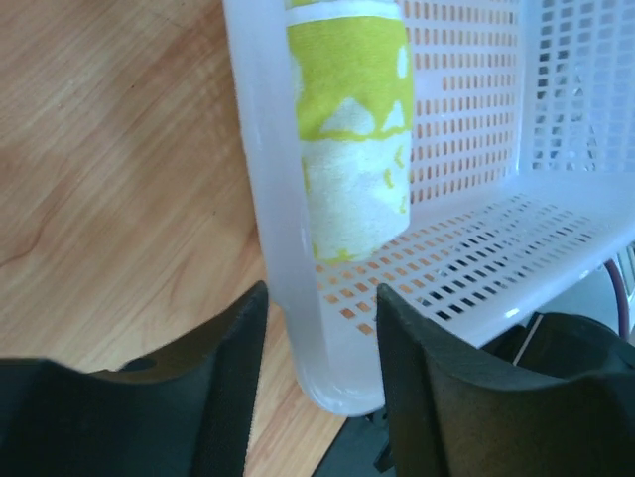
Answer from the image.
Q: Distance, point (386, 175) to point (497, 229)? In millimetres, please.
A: About 139 millimetres
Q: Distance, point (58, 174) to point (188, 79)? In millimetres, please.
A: About 73 millimetres
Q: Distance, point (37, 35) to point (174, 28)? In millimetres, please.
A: About 55 millimetres
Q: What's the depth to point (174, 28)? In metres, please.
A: About 0.181 metres
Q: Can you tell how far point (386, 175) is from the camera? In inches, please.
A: About 7.7 inches
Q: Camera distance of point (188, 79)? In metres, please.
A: About 0.189 metres
